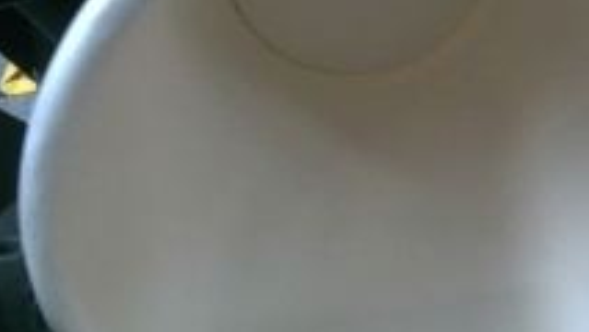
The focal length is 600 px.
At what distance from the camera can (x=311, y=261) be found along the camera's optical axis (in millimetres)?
94

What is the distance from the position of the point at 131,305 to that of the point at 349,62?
69 mm

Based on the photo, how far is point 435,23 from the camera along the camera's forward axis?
0.116 m

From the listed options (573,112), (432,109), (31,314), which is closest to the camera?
(31,314)

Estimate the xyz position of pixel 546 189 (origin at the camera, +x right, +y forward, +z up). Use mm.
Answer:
(40, 91, -4)

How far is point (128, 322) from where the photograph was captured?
70 mm

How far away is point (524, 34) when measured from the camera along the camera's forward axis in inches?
3.90

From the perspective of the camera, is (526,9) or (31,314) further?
(526,9)

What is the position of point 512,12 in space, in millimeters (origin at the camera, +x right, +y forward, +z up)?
(39, 101, 27)

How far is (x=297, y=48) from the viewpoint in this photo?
0.119 meters

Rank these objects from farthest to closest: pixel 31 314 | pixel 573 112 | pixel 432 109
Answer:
pixel 432 109 → pixel 573 112 → pixel 31 314

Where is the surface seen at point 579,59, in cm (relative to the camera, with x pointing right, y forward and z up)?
(4.5, 8.7, 1.6)

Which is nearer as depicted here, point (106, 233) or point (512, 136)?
point (106, 233)

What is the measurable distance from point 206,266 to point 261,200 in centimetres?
1.5

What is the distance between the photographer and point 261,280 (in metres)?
0.089

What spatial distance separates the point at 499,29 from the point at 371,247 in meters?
0.047

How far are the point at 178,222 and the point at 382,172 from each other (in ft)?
0.127

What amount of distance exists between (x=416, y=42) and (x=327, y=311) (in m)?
0.058

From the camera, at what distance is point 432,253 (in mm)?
95

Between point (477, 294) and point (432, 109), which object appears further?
point (432, 109)

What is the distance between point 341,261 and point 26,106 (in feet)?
4.144

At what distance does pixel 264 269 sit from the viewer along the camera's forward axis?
0.090m

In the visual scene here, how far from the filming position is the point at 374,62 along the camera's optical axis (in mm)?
122
